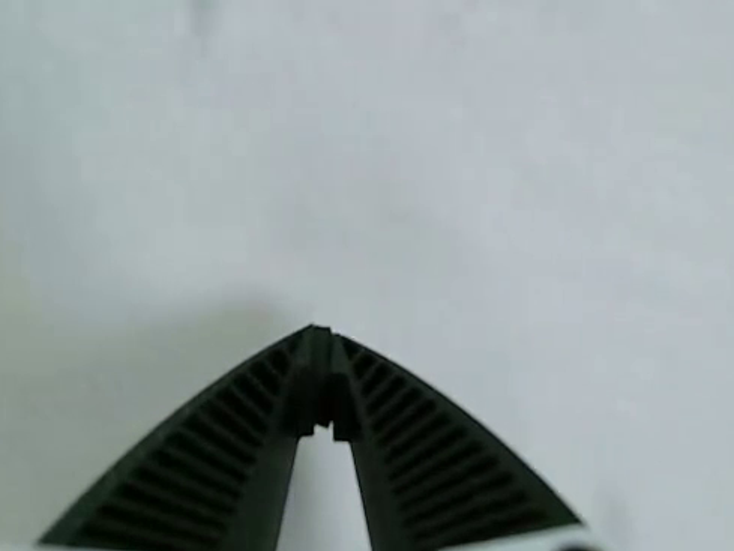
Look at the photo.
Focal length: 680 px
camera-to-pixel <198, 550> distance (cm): 8.4
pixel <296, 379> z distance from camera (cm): 11.7
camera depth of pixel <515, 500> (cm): 9.2
